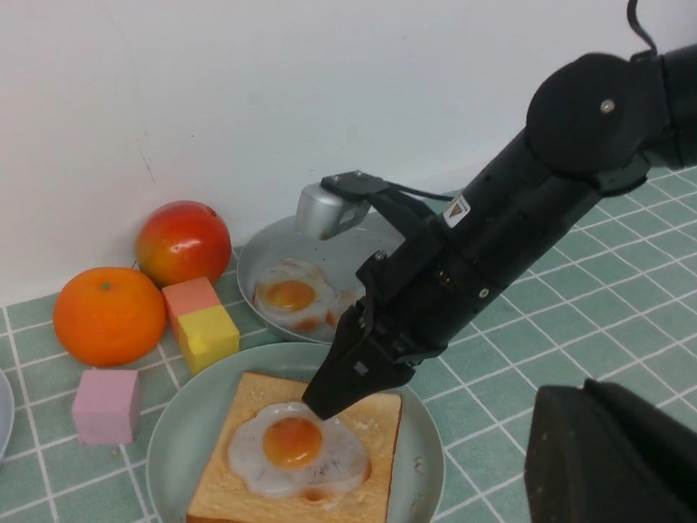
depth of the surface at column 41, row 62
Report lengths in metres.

0.454

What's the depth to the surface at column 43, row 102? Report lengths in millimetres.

470

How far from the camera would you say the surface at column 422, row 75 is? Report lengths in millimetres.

654

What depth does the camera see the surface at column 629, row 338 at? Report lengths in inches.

22.0

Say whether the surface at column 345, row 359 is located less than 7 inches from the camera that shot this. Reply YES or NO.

NO

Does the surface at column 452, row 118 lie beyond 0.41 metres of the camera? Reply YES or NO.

YES

